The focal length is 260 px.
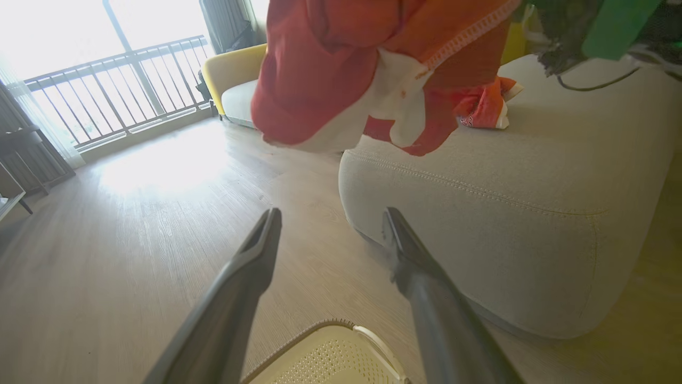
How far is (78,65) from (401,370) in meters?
3.688

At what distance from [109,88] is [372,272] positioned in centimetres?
341.0

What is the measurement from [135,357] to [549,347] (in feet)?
3.185

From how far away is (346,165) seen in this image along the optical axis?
25.97 inches

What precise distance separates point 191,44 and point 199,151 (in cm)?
179.5

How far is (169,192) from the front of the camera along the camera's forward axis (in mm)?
1504

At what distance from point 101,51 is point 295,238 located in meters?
3.201

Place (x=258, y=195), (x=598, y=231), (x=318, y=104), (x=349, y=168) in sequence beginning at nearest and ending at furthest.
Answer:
1. (x=318, y=104)
2. (x=598, y=231)
3. (x=349, y=168)
4. (x=258, y=195)

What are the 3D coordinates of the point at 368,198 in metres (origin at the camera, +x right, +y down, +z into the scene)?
(0.070, 0.033, 0.617)

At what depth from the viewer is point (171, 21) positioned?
2842 mm

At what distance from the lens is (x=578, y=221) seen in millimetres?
324

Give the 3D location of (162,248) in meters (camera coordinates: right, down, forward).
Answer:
(-0.718, 0.262, 1.041)

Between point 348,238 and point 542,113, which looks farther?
point 348,238

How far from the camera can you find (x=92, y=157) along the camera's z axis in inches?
102.04

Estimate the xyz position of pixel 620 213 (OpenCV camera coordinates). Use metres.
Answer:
(0.374, 0.038, 0.325)

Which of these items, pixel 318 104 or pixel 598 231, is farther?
pixel 598 231

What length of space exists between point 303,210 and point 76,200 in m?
1.813

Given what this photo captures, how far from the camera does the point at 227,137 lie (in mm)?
2205

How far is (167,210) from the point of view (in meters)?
1.322

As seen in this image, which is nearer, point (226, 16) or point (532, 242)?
point (532, 242)

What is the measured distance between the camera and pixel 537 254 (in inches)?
13.89

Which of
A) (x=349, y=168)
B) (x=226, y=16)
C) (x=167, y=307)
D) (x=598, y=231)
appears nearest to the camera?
(x=598, y=231)

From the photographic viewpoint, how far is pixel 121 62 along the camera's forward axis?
266.2cm
